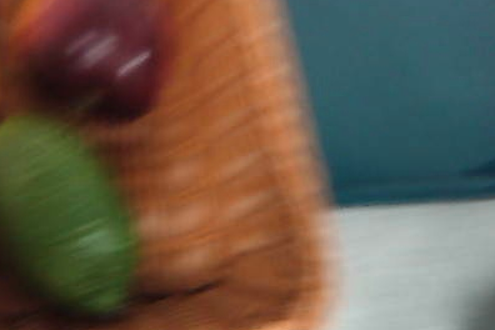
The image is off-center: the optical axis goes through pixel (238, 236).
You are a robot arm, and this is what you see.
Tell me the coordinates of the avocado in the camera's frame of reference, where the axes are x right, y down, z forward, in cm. (-7.0, -0.9, 22.1)
